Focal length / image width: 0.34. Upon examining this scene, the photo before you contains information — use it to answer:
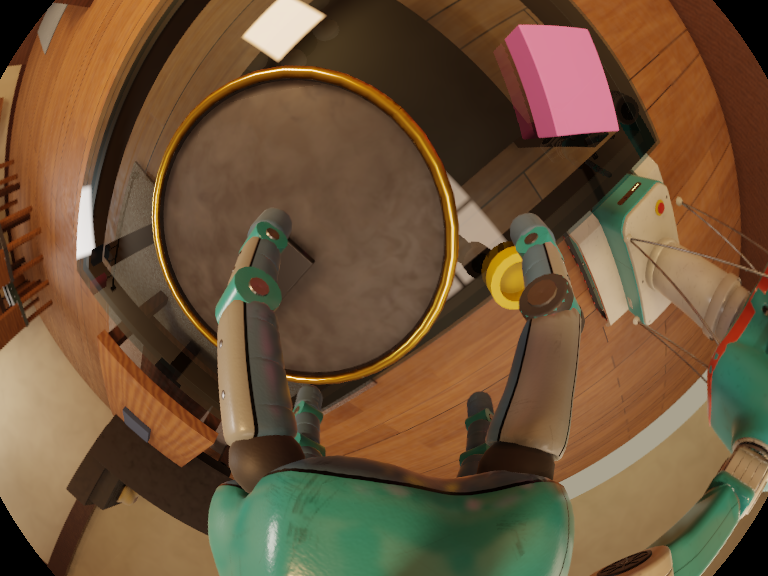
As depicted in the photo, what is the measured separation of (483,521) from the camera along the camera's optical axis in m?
0.024

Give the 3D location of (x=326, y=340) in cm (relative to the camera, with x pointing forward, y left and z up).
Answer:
(37.6, 8.4, -7.7)

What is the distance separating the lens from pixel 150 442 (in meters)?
0.948

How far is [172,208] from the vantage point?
0.292 metres

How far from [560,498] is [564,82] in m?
0.324

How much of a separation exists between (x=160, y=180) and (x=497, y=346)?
1079 mm

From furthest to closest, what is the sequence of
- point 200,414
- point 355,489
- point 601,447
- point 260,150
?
point 601,447 > point 200,414 > point 260,150 > point 355,489

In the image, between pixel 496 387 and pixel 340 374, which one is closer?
pixel 340 374

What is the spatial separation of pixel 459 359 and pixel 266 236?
3.253ft

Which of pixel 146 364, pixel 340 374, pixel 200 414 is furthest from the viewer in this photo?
pixel 200 414

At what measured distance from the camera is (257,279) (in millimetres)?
64

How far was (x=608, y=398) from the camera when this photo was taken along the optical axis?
109.4 centimetres

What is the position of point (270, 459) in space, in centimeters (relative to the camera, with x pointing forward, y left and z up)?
(3.7, 2.0, -3.0)

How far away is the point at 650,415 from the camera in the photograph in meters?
1.252

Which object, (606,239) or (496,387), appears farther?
(496,387)

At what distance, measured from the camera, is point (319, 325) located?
1.192ft

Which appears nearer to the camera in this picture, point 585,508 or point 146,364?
point 146,364

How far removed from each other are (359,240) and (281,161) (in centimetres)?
13.3

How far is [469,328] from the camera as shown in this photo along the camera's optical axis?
2.948 ft

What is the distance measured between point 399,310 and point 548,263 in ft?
0.928

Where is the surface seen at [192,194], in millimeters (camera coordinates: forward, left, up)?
(282, 266, 130)

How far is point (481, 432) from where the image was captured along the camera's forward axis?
11.0 cm

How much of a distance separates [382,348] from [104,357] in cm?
111.9
